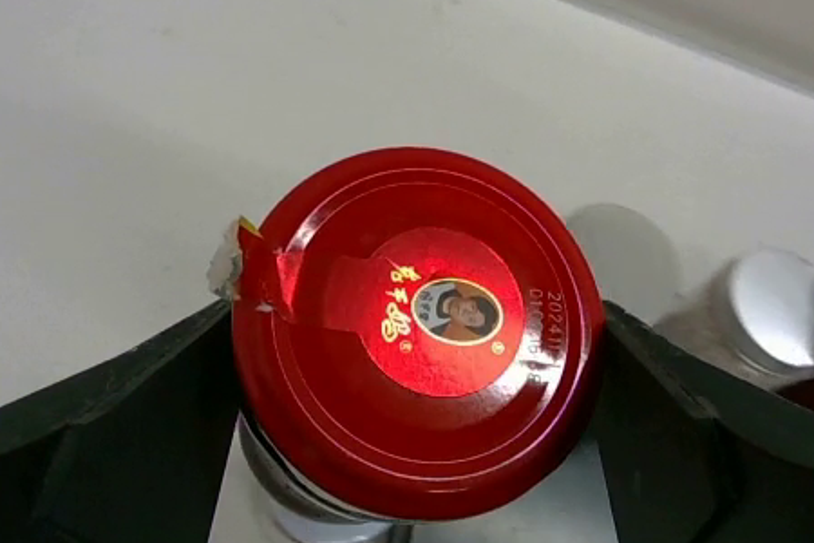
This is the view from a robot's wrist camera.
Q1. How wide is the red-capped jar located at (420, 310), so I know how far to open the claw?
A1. roughly 6.5 cm

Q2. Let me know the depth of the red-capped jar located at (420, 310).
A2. 12.1 cm, roughly.

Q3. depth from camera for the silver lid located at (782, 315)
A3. About 30.3 cm from the camera.

